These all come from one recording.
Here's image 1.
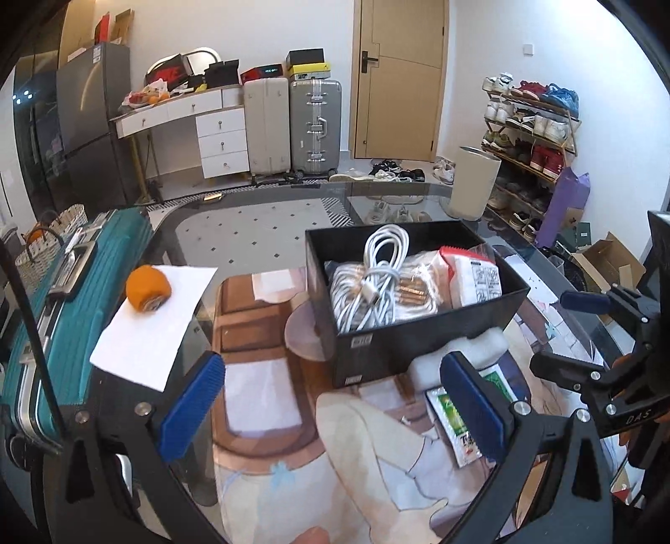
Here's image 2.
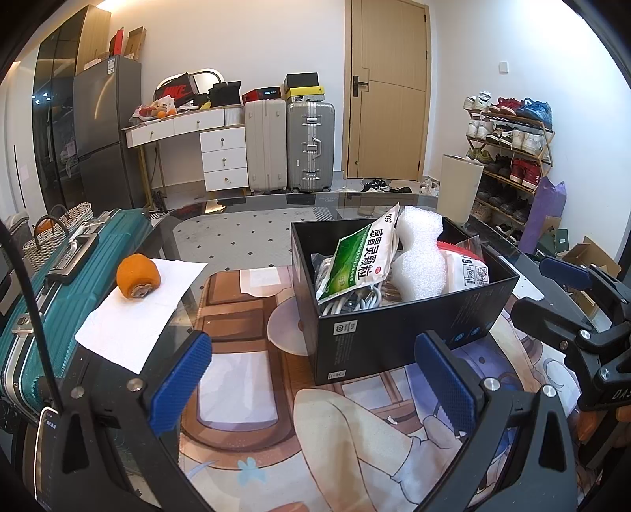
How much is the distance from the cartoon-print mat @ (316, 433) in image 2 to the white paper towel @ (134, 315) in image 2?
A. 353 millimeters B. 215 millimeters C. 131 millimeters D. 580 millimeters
B. 215 millimeters
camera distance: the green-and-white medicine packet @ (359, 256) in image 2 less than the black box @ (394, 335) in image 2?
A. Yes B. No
B. No
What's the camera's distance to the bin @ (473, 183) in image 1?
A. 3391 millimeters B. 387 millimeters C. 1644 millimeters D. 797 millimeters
B. 387 millimeters
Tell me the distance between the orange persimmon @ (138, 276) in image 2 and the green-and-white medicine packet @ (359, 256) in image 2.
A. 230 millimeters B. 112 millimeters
A. 230 millimeters
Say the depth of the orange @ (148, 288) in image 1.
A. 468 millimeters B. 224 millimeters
B. 224 millimeters
